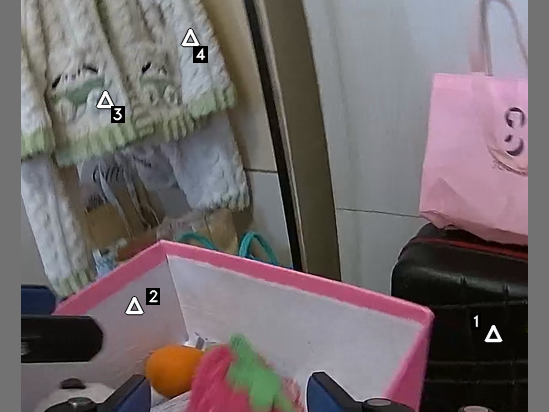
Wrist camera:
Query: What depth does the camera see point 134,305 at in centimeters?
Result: ~30.2 centimeters.
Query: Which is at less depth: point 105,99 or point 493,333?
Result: Point 493,333.
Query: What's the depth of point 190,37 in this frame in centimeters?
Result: ~95.2 centimeters.
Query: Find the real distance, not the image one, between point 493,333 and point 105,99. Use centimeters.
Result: ~84.1 centimeters.
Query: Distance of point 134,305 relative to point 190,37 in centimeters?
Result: ~80.1 centimeters.
